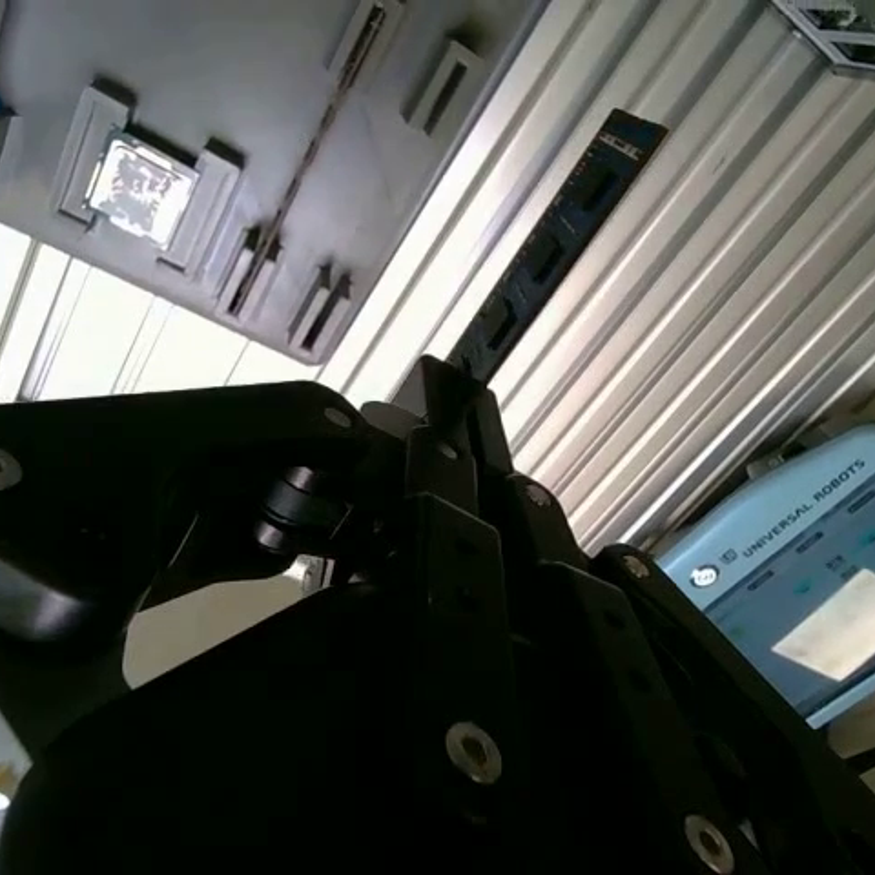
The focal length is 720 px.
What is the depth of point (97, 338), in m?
0.346
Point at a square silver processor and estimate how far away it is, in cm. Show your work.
Position in the image: (141, 186)
Opposite edges: (120, 229), (159, 152)
Size in pixels = sqrt((159 - 120)**2 + (229 - 152)**2) = 86 px
Real size ~ 3.6 cm
Distance = focal length * real size / size in pixels = 720 * 3.6 / 86 = 30.1 cm
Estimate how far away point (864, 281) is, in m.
0.365
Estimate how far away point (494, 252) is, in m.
0.340
